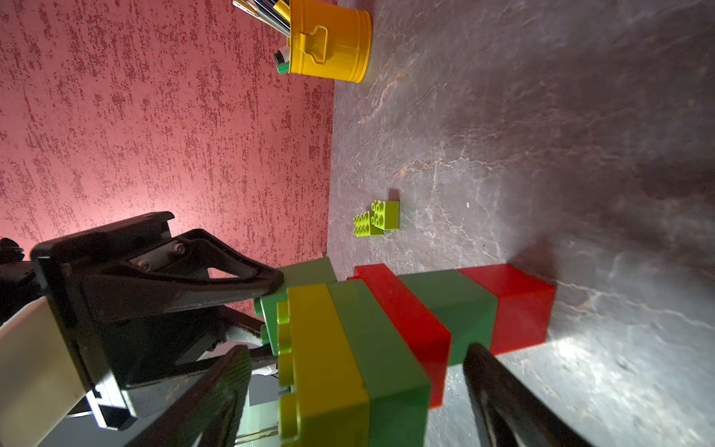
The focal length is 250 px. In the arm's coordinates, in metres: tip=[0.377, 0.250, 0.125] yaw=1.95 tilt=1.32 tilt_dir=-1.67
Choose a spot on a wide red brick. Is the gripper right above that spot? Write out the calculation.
Wide red brick: pixel (402, 310)
Spot straight below the gripper: (570, 328)
Offset right in the image ≈ -0.006 m
Offset up in the image ≈ 0.014 m
Image right, in the arm's axes = (cos(yaw), sin(yaw)) = (cos(1.95), sin(1.95)) = (-0.370, 0.929)
Image up, in the arm's axes = (-sin(yaw), cos(yaw)) = (-0.929, -0.370)
Move = offset right * image right + offset up * image up = -0.006 * (-0.370, 0.929) + 0.014 * (-0.929, -0.370) = (-0.011, -0.011) m
Goal = tip + move = (0.377, 0.250) + (-0.011, -0.011) = (0.366, 0.239) m
Distance to move = sqrt((-0.011)^2 + (-0.011)^2) = 0.016 m
Lined up (within 0.02 m)? 0.016 < 0.02, so yes
